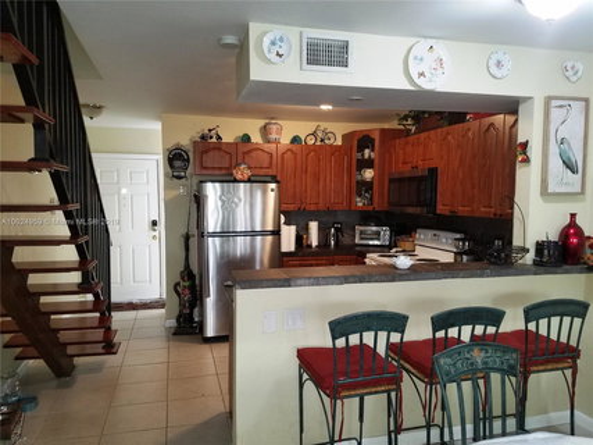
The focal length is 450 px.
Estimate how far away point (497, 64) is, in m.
2.704
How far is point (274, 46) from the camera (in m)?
2.407
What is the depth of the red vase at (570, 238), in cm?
285.8
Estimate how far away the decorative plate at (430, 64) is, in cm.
262.0
